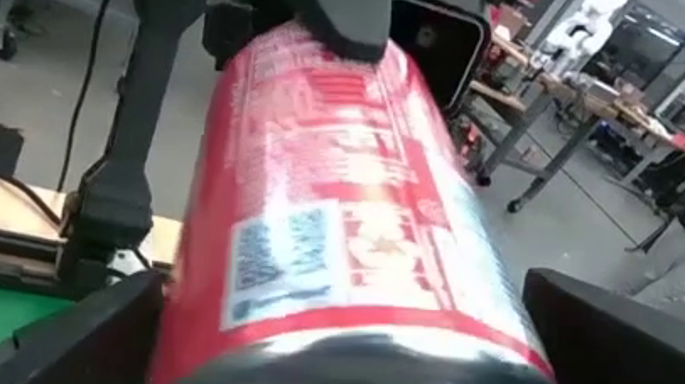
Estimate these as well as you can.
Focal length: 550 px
> What is the depth value of point (279, 302)? Reply in plain English.
Point (279, 302) sits 0.077 m from the camera.
> What is the depth value of point (508, 240)? Reply in plain English.
Point (508, 240) sits 3.661 m from the camera.
> What is the depth value of point (640, 273)? Reply in plain English.
Point (640, 273) sits 4.433 m from the camera.
> What is the depth value of point (108, 369)? Reply in plain English.
Point (108, 369) sits 0.079 m from the camera.
> What is the depth value of point (304, 42)? Reply in plain English.
Point (304, 42) sits 0.136 m from the camera.
> What is the depth value of point (218, 309)? Reply in plain English.
Point (218, 309) sits 0.079 m from the camera.
> Range to point (382, 302)? Reply in plain English.
Point (382, 302) is at a depth of 0.077 m.
